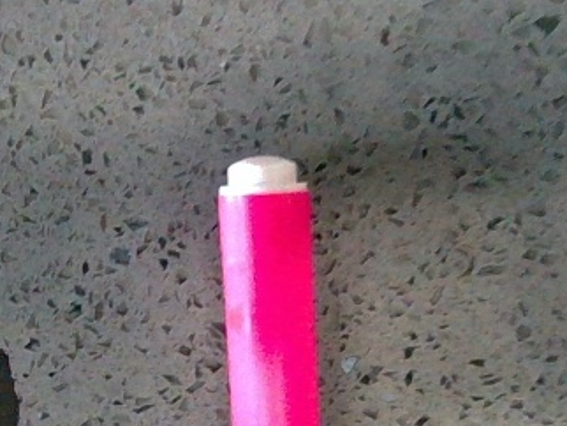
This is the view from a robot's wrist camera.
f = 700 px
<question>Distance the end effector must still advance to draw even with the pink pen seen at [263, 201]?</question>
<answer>0.025 m</answer>
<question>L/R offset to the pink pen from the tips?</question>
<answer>left 0.003 m</answer>
